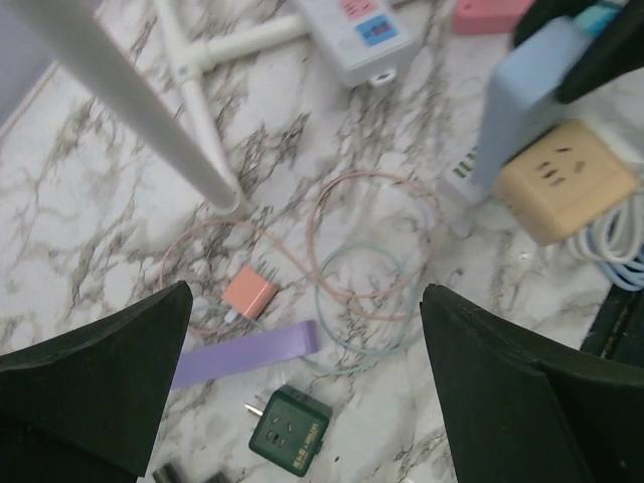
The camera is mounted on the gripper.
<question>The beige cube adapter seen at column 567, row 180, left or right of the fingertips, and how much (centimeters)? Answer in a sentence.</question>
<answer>Lining my fingers up with the beige cube adapter seen at column 567, row 180 takes a sideways move of 15.1 cm to the right.</answer>
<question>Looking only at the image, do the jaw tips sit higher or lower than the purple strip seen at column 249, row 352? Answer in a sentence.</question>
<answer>In the image, the jaw tips appear higher than the purple strip seen at column 249, row 352.</answer>
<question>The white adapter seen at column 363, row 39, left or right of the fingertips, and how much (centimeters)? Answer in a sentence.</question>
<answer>Lining my fingers up with the white adapter seen at column 363, row 39 takes a sideways move of 4.6 cm to the right.</answer>
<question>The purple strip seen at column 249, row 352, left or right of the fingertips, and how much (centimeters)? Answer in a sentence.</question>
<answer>Lining my fingers up with the purple strip seen at column 249, row 352 takes a sideways move of 6.4 cm to the left.</answer>
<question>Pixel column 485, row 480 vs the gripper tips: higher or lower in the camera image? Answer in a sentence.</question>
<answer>In the camera image, pixel column 485, row 480 appears lower than the gripper tips.</answer>
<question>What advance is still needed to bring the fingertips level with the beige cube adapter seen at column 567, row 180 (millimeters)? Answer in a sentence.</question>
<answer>Measured along the approach axis, the fingertips are short of the beige cube adapter seen at column 567, row 180 by 98 mm.</answer>
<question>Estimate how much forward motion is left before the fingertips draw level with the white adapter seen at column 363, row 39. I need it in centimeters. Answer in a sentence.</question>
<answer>Moving straight along its axis, the tool tip reaches the level of the white adapter seen at column 363, row 39 after 33.7 cm.</answer>
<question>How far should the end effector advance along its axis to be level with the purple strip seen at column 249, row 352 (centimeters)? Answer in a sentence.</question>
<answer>The forward distance from the fingertips along the tool axis to the purple strip seen at column 249, row 352 is 7.8 cm.</answer>
